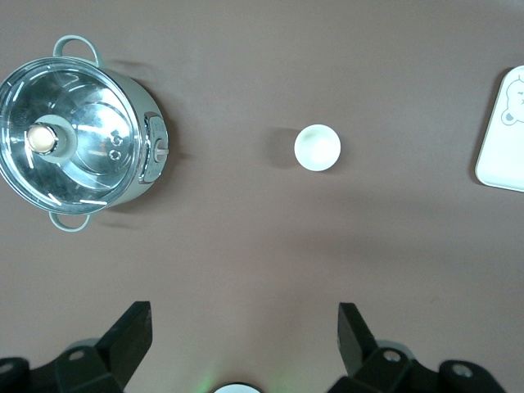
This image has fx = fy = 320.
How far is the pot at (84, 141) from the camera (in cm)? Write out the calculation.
Actual size ≈ 26.2 cm
Edge pixels: (17, 193), (131, 79)
Apparent size = √((131 - 17)² + (193 - 79)²) = 161 px
Distance = focal length · actual size / apparent size = 320 · 26.2 / 161 = 52.1 cm
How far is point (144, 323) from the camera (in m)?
0.147
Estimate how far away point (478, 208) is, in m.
0.623
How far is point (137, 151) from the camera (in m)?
0.496
